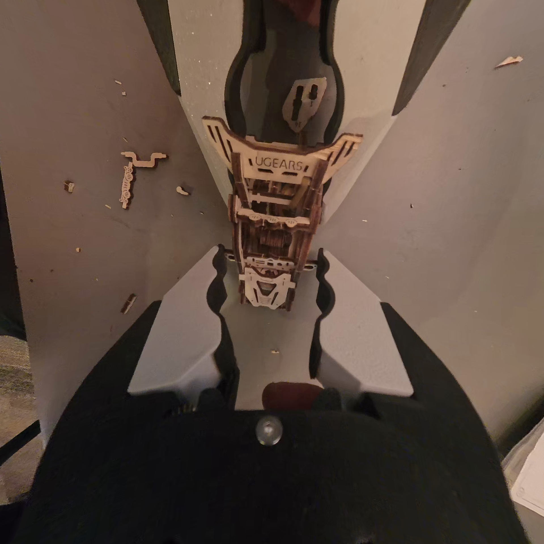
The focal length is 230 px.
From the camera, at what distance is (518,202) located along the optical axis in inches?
5.54

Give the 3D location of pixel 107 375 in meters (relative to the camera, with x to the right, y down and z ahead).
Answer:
(-0.046, 0.029, 0.064)

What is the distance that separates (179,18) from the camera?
74 mm

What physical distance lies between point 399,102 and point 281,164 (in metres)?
0.05

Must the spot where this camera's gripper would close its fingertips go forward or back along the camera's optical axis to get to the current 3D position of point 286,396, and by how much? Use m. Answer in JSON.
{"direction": "back", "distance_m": 0.040}

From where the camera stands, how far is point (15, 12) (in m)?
0.15

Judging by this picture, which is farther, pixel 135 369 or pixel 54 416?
pixel 54 416

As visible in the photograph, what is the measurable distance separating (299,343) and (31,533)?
15.2 cm

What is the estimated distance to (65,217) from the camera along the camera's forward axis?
17.8 cm

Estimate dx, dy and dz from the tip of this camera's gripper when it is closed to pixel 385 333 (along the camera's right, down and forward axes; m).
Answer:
(0.038, 0.036, -0.075)

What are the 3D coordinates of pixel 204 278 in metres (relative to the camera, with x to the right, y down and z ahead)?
(-0.030, 0.003, 0.102)

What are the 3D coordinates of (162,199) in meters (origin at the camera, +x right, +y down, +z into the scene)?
(-0.080, -0.053, 0.167)

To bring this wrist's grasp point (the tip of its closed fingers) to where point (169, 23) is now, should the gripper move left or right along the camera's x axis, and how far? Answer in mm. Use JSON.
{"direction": "left", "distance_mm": 34}

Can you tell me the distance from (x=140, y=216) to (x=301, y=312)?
141 mm

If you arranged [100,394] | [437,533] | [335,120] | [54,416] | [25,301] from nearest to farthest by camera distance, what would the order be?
[437,533] < [100,394] < [335,120] < [25,301] < [54,416]

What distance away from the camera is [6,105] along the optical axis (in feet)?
0.54

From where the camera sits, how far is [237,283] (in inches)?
6.85

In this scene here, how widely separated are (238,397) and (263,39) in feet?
0.76

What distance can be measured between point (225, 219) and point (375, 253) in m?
0.11

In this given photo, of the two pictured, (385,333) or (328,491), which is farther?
(385,333)

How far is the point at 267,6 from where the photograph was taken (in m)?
0.14

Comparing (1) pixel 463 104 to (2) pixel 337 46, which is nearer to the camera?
(2) pixel 337 46

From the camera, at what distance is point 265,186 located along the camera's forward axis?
0.372ft

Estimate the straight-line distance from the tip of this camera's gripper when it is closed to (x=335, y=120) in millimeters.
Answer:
80

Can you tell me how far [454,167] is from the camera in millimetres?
141

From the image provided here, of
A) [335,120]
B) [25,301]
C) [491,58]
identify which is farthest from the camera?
[25,301]
